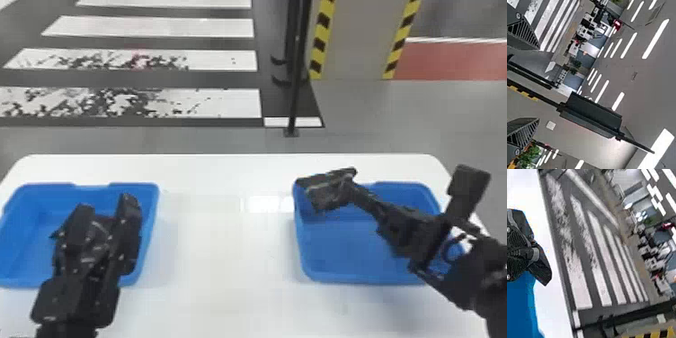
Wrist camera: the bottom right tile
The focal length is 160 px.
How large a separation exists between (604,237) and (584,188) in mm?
1581

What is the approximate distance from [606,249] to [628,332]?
1.983 m

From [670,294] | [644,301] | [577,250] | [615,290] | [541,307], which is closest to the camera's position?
[541,307]

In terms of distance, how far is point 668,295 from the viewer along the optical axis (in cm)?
694.3

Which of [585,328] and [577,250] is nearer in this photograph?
[585,328]

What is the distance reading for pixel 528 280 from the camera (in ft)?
0.880

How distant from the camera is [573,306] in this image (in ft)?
5.896

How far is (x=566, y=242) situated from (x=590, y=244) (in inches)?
36.29

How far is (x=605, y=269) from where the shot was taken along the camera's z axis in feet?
10.785

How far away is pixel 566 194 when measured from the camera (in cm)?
315.3

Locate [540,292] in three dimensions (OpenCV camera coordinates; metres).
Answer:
(-0.122, 0.093, 0.379)

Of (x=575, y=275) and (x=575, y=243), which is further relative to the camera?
(x=575, y=243)

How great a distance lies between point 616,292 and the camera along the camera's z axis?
10.662 ft

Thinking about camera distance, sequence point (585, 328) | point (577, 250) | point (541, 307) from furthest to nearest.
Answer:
point (577, 250), point (585, 328), point (541, 307)

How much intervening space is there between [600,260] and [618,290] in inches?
29.36

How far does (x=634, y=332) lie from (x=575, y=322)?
40.42 inches

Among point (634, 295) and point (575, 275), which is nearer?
point (575, 275)

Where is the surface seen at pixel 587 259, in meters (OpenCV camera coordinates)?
(-0.070, 0.100, 2.719)

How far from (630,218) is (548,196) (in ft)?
18.540

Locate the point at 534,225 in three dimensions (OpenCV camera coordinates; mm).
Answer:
(-170, -84, 465)

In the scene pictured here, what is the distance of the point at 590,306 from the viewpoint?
2123mm

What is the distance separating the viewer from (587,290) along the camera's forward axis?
2.256 meters

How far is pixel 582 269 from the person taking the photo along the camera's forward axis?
7.838ft
